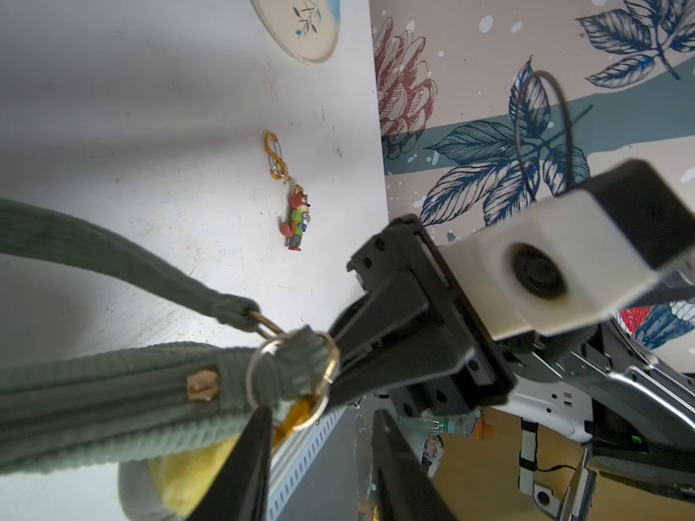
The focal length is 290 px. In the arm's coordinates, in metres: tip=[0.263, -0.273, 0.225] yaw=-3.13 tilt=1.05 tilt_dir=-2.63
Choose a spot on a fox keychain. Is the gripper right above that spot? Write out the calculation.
Fox keychain: pixel (294, 226)
Where the gripper would land: (79, 324)
Error right in the picture: about 0.223 m
Error up in the picture: about 0.073 m
Picture right, in the arm's axes = (cos(yaw), sin(yaw)) = (cos(-3.13), sin(-3.13)) = (-1.000, -0.012)
Picture up, in the arm's axes = (-sin(yaw), cos(yaw)) = (0.012, -1.000)
Move = error right * picture right + error up * picture up = 0.223 * (-1.000, -0.012) + 0.073 * (0.012, -1.000) = (-0.222, -0.076) m
Target = tip + move = (0.263, -0.273) + (-0.222, -0.076) = (0.041, -0.349) m
Length of the move = sqrt((-0.222)^2 + (-0.076)^2) = 0.235 m
Lined up (within 0.02 m)? 0.235 >= 0.02, so no
